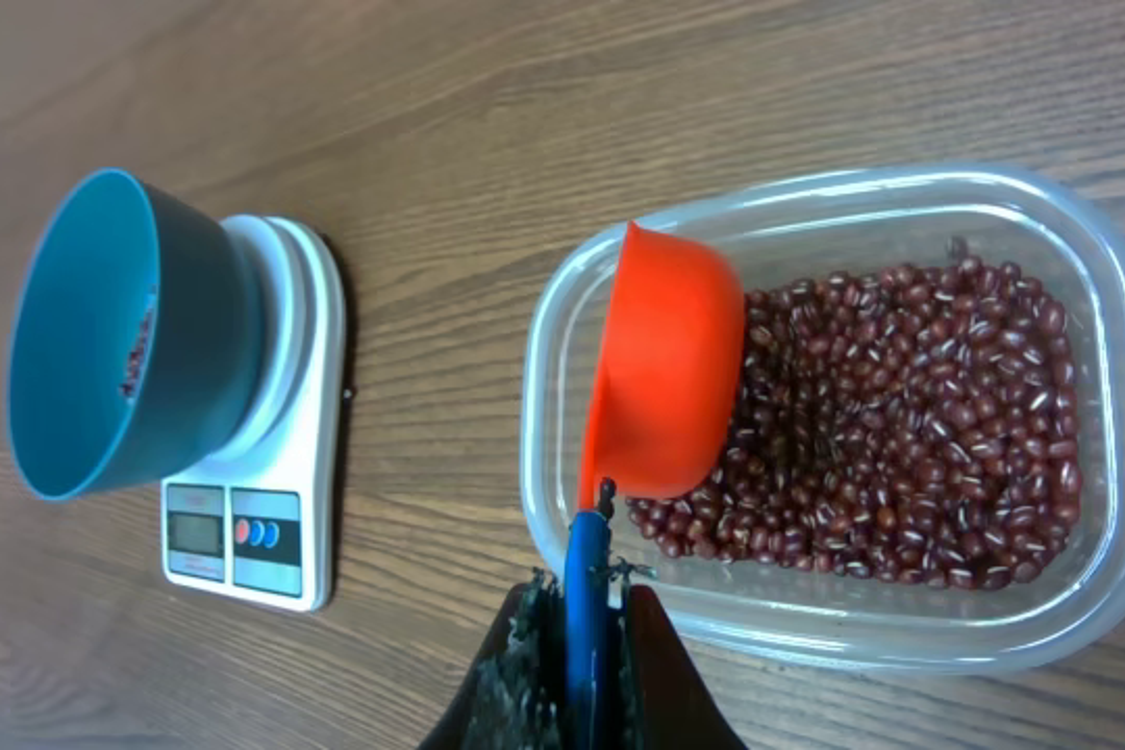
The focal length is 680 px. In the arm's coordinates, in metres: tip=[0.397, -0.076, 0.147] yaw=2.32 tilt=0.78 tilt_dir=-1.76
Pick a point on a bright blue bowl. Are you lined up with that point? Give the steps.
Bright blue bowl: at (113, 336)
Spot straight below the gripper: (815, 554)
Error right in the picture ≈ -0.410 m
Error up in the picture ≈ 0.108 m
Picture right, in the arm's axes = (cos(yaw), sin(yaw)) = (cos(2.32), sin(2.32)) = (-0.681, 0.732)
Picture up, in the arm's axes = (-sin(yaw), cos(yaw)) = (-0.732, -0.681)
Move = error right * picture right + error up * picture up = -0.410 * (-0.681, 0.732) + 0.108 * (-0.732, -0.681) = (0.200, -0.374) m
New position = tip + move = (0.397, -0.076) + (0.200, -0.374) = (0.597, -0.450) m
Length of the move = sqrt(0.200^2 + (-0.374)^2) = 0.424 m
Lined up (within 0.02 m)? 0.424 >= 0.02, so no
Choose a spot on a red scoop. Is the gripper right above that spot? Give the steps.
Red scoop: at (663, 386)
Spot straight below the gripper: (815, 554)
Error right in the picture ≈ -0.008 m
Error up in the picture ≈ 0.039 m
Picture right, in the arm's axes = (cos(yaw), sin(yaw)) = (cos(2.32), sin(2.32)) = (-0.681, 0.732)
Picture up, in the arm's axes = (-sin(yaw), cos(yaw)) = (-0.732, -0.681)
Move = error right * picture right + error up * picture up = -0.008 * (-0.681, 0.732) + 0.039 * (-0.732, -0.681) = (-0.023, -0.032) m
New position = tip + move = (0.397, -0.076) + (-0.023, -0.032) = (0.374, -0.108) m
Length of the move = sqrt((-0.023)^2 + (-0.032)^2) = 0.039 m
Lined up (within 0.02 m)? 0.039 >= 0.02, so no
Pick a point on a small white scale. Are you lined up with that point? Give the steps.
Small white scale: at (267, 523)
Spot straight below the gripper: (815, 554)
Error right in the picture ≈ -0.297 m
Error up in the picture ≈ -0.001 m
Picture right, in the arm's axes = (cos(yaw), sin(yaw)) = (cos(2.32), sin(2.32)) = (-0.681, 0.732)
Picture up, in the arm's axes = (-sin(yaw), cos(yaw)) = (-0.732, -0.681)
Move = error right * picture right + error up * picture up = -0.297 * (-0.681, 0.732) + (-0.001) * (-0.732, -0.681) = (0.203, -0.217) m
New position = tip + move = (0.397, -0.076) + (0.203, -0.217) = (0.600, -0.293) m
Length of the move = sqrt(0.203^2 + (-0.217)^2) = 0.297 m
Lined up (within 0.02 m)? 0.297 >= 0.02, so no
